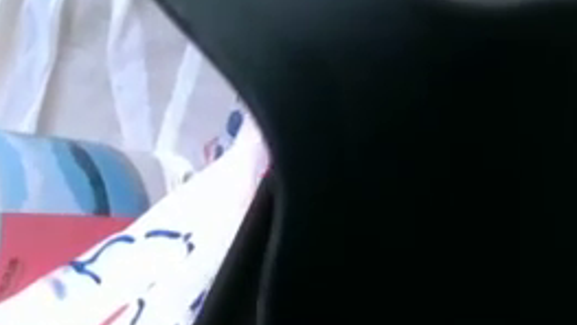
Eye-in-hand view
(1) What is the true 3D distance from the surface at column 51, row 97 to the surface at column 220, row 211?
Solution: ~165 millimetres
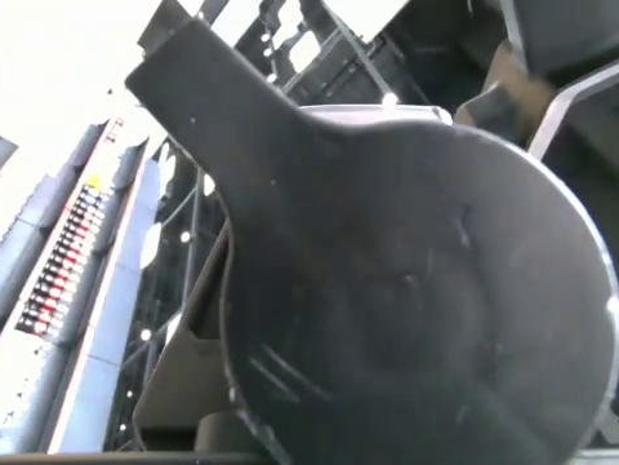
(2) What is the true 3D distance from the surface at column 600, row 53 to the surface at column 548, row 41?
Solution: ~24 millimetres
